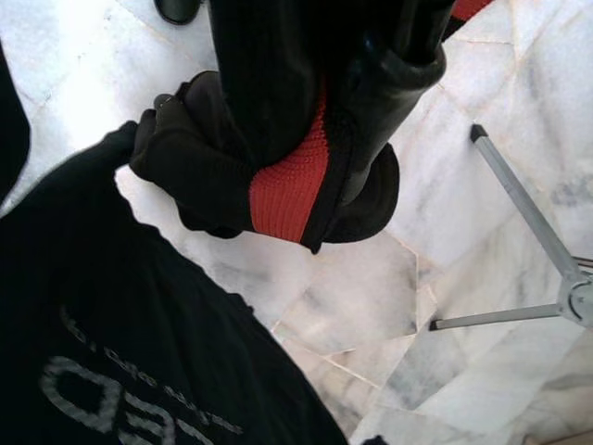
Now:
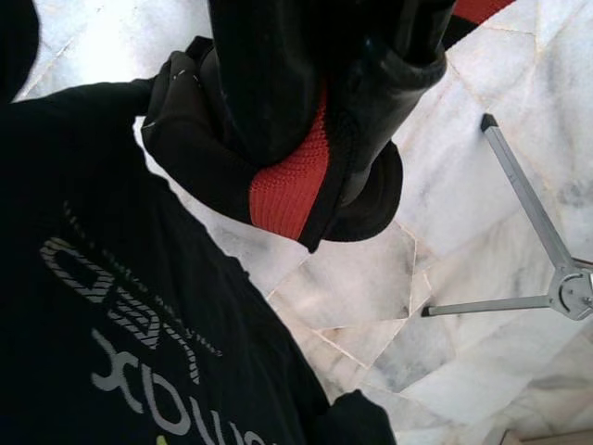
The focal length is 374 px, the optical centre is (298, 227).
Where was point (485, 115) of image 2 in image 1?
[473, 126]
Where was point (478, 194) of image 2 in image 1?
[474, 203]
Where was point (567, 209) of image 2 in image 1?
[561, 208]
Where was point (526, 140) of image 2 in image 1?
[515, 146]
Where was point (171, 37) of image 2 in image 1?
[155, 79]
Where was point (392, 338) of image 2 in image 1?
[402, 356]
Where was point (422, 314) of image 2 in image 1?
[430, 328]
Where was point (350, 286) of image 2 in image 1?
[356, 308]
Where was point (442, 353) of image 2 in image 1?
[453, 365]
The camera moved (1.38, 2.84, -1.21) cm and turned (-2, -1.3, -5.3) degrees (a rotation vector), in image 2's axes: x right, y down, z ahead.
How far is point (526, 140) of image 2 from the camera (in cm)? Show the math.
Match in image 1: (515, 146)
Lens distortion: small
With the camera's turn undone = (515, 146) rotated by (2, 1.3, 5.3) degrees = (535, 152)
Shift in y = 152 - 140 = 12 px
Pixels from centre = 152 - 227 = -75 px
Depth = (focal length * move down - pixels from centre * move ahead) / shift = (374 * 2.84 - (-75) * (-1.21)) / 12 = (1062.16 - 90.75) / 12 = 971.41 / 12 = 81.0 cm
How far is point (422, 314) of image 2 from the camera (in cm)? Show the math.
Match in image 1: (430, 328)
Lens distortion: small
With the camera's turn undone = (430, 328) rotated by (2, 1.3, 5.3) degrees = (429, 327)
Shift in y = 327 - 314 = 13 px
Pixels from centre = 327 - 227 = 100 px
Depth = (focal length * move down - pixels from centre * move ahead) / shift = (374 * 2.84 - 100 * (-1.21)) / 13 = (1062.16 - (-121)) / 13 = 1183.16 / 13 = 91.0 cm
